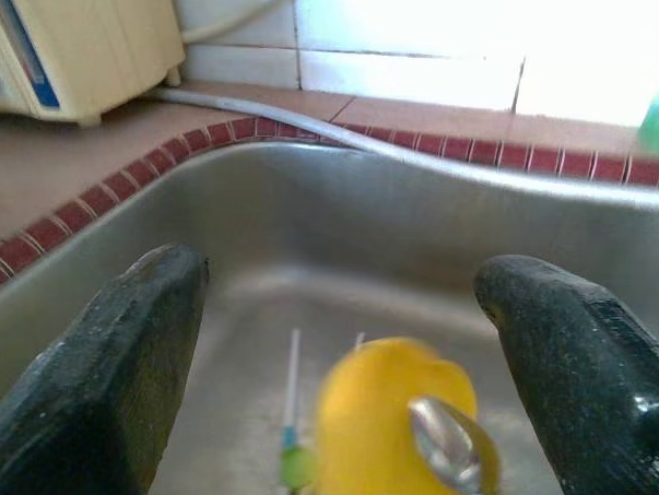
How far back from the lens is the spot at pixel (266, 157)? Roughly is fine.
Around 0.34 meters.

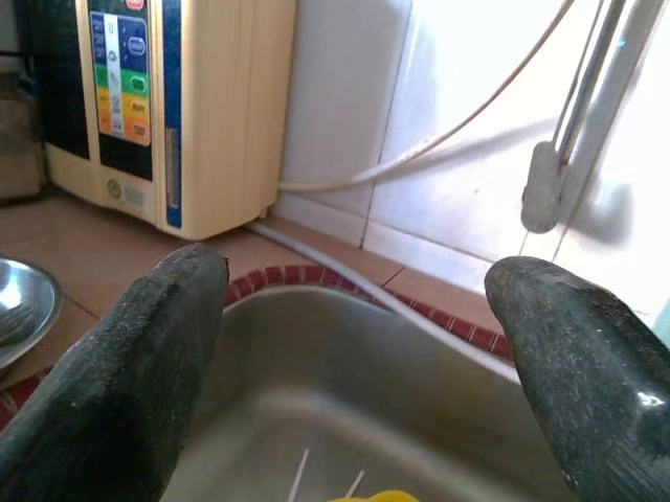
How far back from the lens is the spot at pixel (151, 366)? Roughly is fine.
Around 0.06 meters.

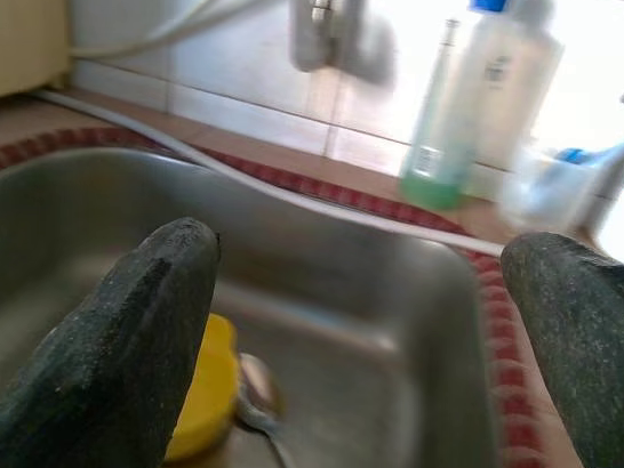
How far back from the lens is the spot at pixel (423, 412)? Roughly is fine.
Around 0.38 meters.

